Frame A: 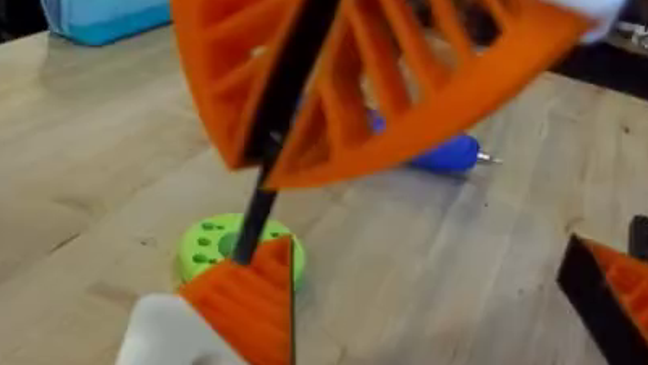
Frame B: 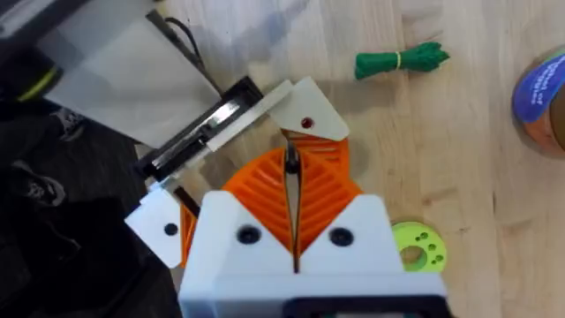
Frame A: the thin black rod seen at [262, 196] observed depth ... 5.5 inches.
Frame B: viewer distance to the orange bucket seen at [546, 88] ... 13.0 inches.
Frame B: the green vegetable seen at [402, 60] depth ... 14.6 inches.
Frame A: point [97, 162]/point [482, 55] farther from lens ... Point [97, 162].
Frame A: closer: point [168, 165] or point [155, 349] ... Point [155, 349].
